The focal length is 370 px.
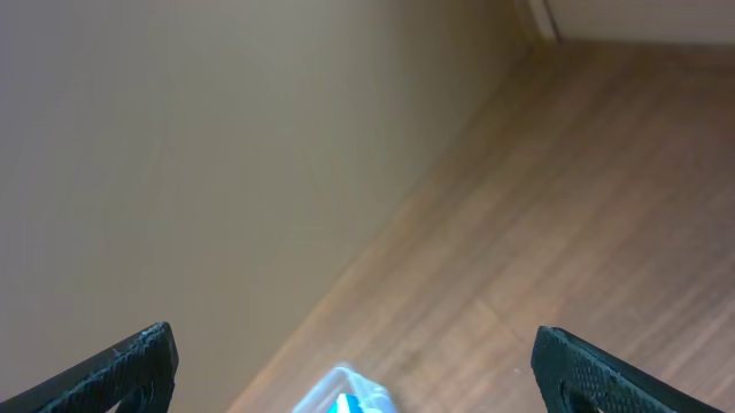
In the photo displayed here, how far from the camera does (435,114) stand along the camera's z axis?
2.377 ft

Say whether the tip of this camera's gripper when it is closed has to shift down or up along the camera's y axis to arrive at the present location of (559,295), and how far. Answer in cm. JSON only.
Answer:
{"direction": "down", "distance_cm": 8.6}

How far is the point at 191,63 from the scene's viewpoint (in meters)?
0.528

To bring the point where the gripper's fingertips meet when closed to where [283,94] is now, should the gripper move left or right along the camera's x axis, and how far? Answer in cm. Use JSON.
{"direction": "left", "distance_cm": 12.9}

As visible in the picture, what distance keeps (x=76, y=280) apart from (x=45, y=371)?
181mm

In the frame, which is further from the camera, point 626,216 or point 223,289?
point 223,289

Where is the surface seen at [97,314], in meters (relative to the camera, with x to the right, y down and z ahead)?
(-0.443, 0.182, 0.612)

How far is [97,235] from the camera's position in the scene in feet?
1.852

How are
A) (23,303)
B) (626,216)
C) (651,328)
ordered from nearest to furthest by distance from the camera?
(651,328), (626,216), (23,303)

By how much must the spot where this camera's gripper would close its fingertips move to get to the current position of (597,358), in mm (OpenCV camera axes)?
(46, -4, -22)

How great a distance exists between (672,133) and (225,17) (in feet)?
2.101

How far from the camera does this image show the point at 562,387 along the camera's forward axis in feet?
0.274

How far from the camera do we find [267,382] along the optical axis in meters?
0.807

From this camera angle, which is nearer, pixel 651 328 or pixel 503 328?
pixel 651 328

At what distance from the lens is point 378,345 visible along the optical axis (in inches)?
25.92

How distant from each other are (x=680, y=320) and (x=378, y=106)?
1.684 ft

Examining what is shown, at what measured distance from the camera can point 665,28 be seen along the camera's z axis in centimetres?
56.6

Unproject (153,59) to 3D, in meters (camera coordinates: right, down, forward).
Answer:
(-0.290, -0.201, 0.508)

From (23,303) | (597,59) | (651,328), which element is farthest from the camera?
(597,59)

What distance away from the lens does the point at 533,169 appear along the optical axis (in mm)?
629

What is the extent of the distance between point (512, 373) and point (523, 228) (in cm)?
21.6

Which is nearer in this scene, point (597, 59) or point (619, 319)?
point (619, 319)

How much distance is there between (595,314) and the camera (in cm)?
45.3

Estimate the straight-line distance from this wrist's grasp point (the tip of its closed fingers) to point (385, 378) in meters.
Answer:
0.577

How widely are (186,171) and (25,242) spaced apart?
0.785ft

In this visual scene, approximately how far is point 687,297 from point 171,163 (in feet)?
2.260

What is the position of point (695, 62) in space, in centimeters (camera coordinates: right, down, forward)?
(48.0, -20.7, 53.5)
